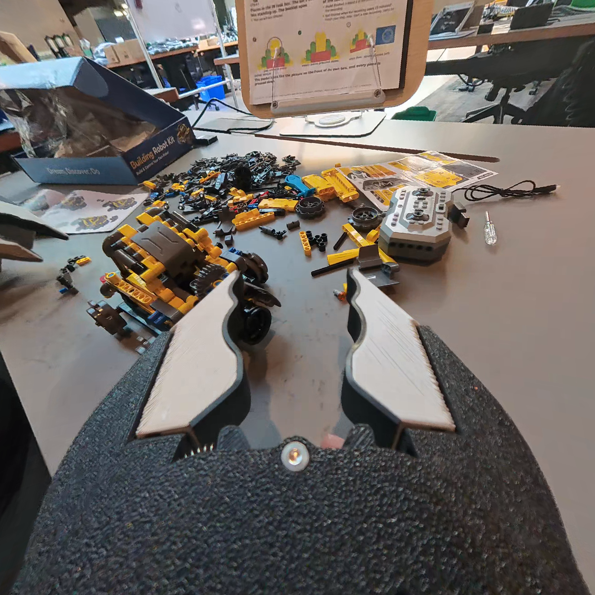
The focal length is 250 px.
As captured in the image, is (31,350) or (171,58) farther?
(171,58)

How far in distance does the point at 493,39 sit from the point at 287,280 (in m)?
1.598

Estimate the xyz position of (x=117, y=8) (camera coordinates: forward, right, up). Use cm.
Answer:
(491.0, -353.2, 568.3)

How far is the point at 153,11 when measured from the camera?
2.306 metres

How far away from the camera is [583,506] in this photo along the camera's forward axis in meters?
0.123

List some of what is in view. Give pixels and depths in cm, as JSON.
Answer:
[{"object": "black wheel", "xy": [256, 323], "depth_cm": 19.1}, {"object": "grey hub", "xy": [416, 222], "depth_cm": 23.7}]

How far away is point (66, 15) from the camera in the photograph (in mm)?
4722

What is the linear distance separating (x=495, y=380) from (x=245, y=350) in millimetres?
183

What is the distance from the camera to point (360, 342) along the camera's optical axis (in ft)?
0.288

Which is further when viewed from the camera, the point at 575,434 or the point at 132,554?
the point at 575,434

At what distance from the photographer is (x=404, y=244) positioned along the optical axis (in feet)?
0.782

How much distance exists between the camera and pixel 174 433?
60 mm

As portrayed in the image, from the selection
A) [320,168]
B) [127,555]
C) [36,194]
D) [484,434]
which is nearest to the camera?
[127,555]

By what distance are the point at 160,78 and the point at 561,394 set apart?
3.824m

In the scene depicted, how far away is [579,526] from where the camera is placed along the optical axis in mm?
119

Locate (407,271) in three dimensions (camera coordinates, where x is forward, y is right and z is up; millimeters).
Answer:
(247, 109, 26)

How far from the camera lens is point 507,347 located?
18.2cm

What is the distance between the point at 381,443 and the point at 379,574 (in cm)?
3.2
